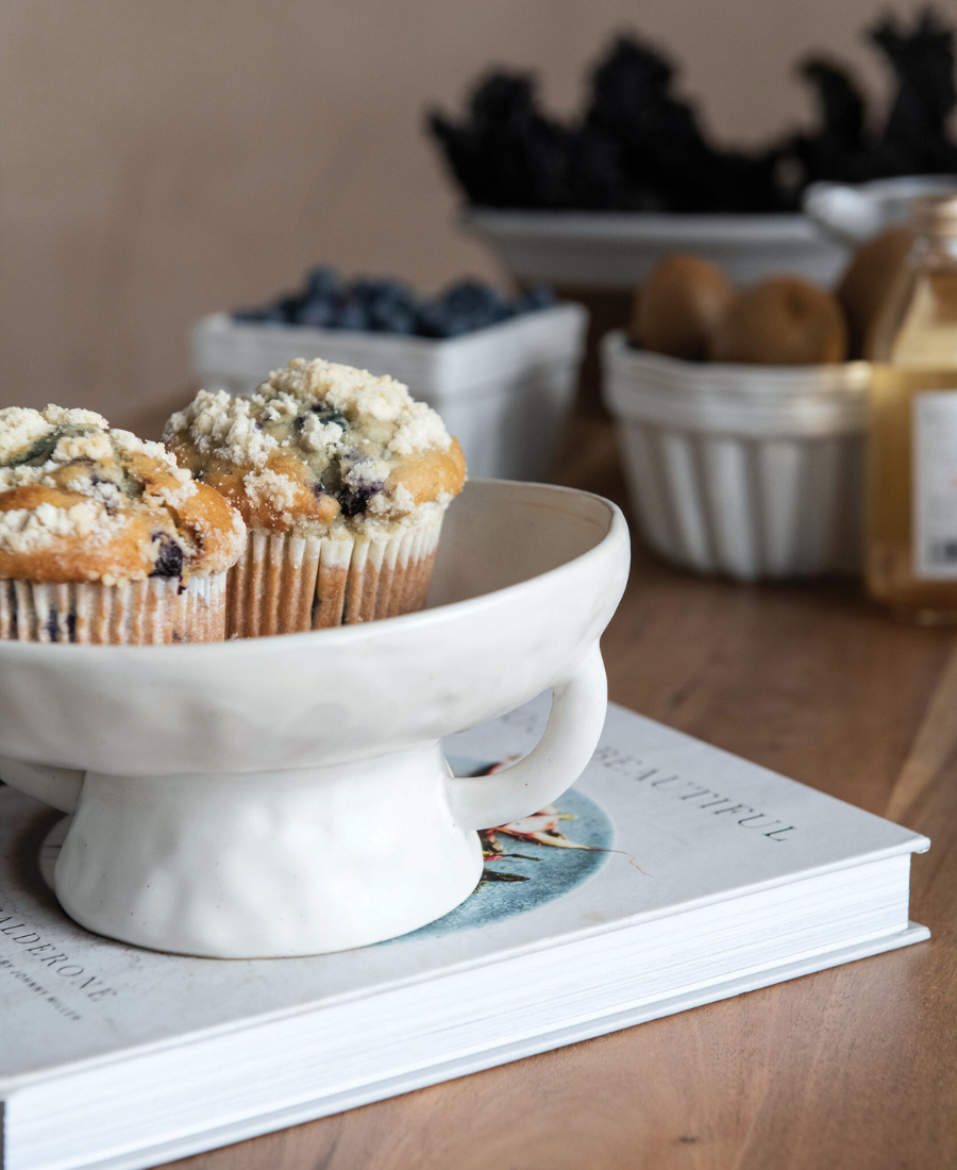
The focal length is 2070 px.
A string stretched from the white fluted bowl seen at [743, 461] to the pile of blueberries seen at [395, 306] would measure 16.2 centimeters.
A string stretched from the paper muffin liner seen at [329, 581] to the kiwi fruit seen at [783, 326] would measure 28.0 centimeters.
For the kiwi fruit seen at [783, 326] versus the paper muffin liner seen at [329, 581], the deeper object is the kiwi fruit.
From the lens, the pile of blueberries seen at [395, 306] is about 82.5 centimeters away.
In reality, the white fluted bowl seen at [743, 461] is 10.5 centimeters wide.
